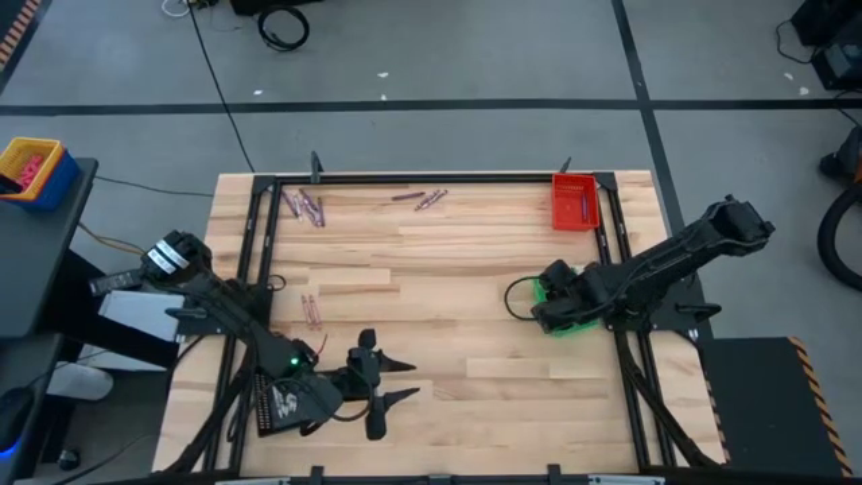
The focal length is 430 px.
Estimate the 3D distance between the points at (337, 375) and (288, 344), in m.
0.10
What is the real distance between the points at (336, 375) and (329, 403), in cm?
9.0
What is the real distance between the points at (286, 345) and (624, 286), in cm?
57.5
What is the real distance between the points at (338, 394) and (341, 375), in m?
0.03
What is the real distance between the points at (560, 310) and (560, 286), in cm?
10.5
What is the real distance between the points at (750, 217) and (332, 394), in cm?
72.2
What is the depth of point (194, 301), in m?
0.64
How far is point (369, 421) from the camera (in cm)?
70.9
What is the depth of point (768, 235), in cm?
70.0
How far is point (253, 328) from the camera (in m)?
0.69
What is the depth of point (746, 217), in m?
0.69
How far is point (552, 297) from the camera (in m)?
0.94
